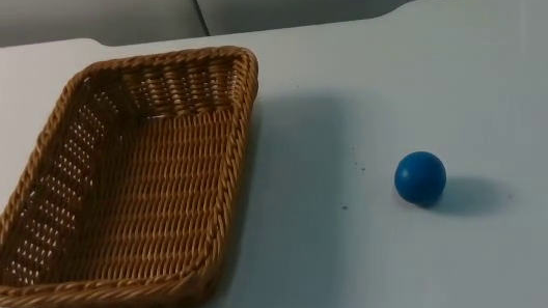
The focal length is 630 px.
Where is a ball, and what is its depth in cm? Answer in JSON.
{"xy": [420, 178], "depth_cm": 51.0}
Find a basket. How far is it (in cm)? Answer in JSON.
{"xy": [244, 117], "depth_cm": 57.2}
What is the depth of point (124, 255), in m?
0.546
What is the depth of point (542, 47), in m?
0.652
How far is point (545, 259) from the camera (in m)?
0.477
